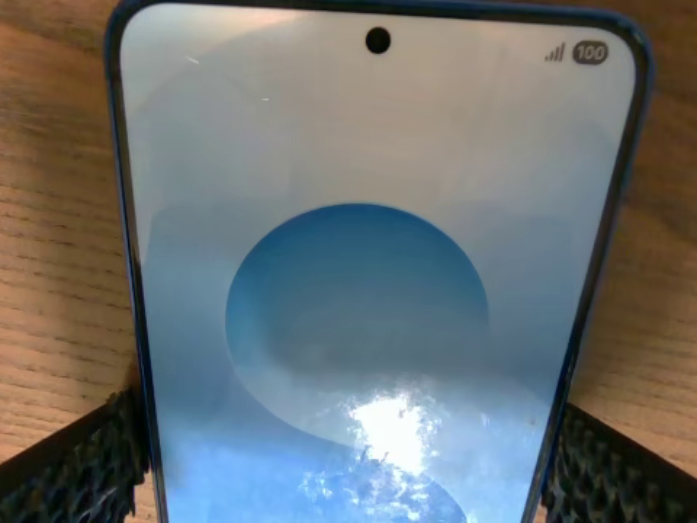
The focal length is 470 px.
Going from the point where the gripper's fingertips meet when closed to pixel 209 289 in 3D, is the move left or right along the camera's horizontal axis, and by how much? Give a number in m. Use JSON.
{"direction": "left", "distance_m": 0.020}

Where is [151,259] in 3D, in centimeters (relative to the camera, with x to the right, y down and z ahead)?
(-3.1, 0.0, 7.3)

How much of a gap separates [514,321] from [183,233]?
0.178 feet

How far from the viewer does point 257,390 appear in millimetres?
82

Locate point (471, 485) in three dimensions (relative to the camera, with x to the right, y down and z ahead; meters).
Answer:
(0.023, 0.042, 0.089)

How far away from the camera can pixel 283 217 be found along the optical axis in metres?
0.07

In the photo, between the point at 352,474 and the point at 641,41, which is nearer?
the point at 641,41

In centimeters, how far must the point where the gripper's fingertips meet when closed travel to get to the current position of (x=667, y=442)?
6.8

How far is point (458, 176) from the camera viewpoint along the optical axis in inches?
2.69

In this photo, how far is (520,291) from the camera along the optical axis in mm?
75

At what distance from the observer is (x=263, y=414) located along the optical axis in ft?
0.27

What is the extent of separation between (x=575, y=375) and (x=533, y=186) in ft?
0.14

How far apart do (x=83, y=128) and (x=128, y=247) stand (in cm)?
2.1

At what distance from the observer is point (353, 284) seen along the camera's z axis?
7.5 cm

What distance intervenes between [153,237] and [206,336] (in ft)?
0.06

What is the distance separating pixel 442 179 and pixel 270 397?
0.05m

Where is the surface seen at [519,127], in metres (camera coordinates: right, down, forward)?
(0.024, -0.019, 0.066)

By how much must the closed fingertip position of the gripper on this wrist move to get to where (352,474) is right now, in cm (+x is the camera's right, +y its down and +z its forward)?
(0.3, 0.6, -0.7)

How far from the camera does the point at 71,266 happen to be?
0.273 ft

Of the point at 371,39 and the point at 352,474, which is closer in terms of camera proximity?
the point at 371,39

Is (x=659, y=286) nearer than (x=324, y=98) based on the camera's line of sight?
No

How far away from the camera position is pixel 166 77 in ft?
0.21

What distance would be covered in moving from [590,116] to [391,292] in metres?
0.04

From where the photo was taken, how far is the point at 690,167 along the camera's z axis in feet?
0.25
